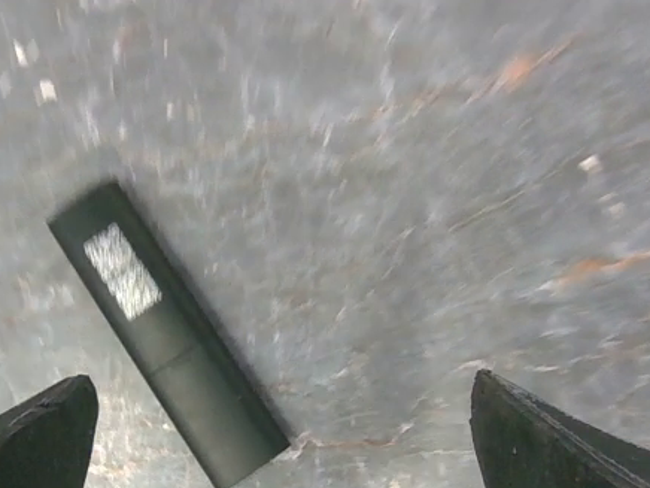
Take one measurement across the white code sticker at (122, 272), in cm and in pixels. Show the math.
True span ≈ 4.3 cm
Endpoints: (97, 235), (147, 309)
Apparent span = √((147 − 97)² + (309 − 235)²) = 89 px
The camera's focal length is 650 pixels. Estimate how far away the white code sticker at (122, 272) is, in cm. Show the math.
Distance = focal length × true span ÷ apparent span = 650 × 4.3 ÷ 89 = 31.4 cm
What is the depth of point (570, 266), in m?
0.30
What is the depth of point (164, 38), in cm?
32.3
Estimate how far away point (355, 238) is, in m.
0.31
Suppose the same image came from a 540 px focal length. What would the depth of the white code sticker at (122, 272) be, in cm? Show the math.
Distance = focal length × true span ÷ apparent span = 540 × 4.3 ÷ 89 = 26.1 cm
